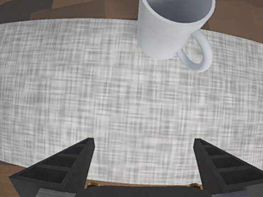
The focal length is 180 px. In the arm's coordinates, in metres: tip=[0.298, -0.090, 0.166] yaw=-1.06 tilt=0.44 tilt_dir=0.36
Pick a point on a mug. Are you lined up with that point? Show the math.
Mug: pixel (176, 5)
Spot straight below the gripper: (138, 125)
Error right in the image ≈ 0.046 m
Error up in the image ≈ 0.149 m
Image right, in the arm's axes = (cos(yaw), sin(yaw)) = (cos(-1.06), sin(-1.06)) = (0.489, -0.872)
Image up, in the arm's axes = (-sin(yaw), cos(yaw)) = (0.872, 0.489)
Move = error right · image right + error up · image up = 0.046 · (0.489, -0.872) + 0.149 · (0.872, 0.489) = (0.152, 0.033) m
Target = tip + move = (0.298, -0.090) + (0.152, 0.033) = (0.450, -0.057) m
Length of the move = √(0.152² + 0.033²) = 0.156 m
Lined up (within 0.02 m)? 0.156 ≥ 0.02, so no
